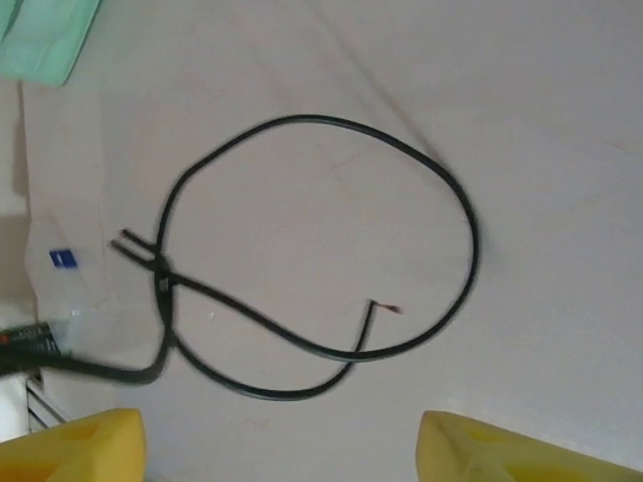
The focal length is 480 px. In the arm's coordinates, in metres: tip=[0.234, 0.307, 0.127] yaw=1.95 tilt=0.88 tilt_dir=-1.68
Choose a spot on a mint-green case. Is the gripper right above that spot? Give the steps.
Mint-green case: at (16, 22)
Where the gripper would land: (512, 336)
Offset right in the picture ≈ -0.340 m
Offset up in the picture ≈ 0.185 m
Picture right, in the arm's axes = (cos(yaw), sin(yaw)) = (cos(1.95), sin(1.95)) = (-0.370, 0.929)
Picture up, in the arm's axes = (-sin(yaw), cos(yaw)) = (-0.929, -0.370)
Move = offset right * picture right + offset up * picture up = -0.340 * (-0.370, 0.929) + 0.185 * (-0.929, -0.370) = (-0.046, -0.384) m
Goal = tip + move = (0.234, 0.307) + (-0.046, -0.384) = (0.188, -0.077) m
Distance to move = sqrt((-0.046)^2 + (-0.384)^2) = 0.387 m
Lined up (within 0.02 m)? 0.387 >= 0.02, so no
